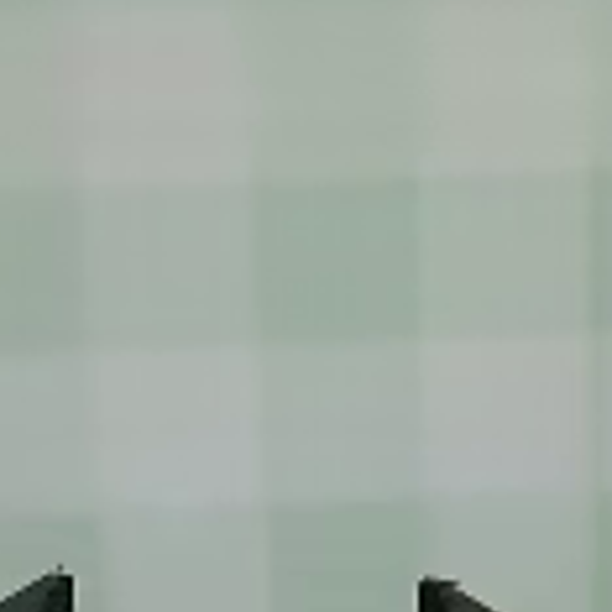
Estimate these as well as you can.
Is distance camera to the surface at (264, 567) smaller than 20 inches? Yes
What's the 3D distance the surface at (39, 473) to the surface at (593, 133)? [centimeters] 15.2
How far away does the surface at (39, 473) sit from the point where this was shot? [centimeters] 29.6
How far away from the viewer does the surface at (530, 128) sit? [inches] 11.7
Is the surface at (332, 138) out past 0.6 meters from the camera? No
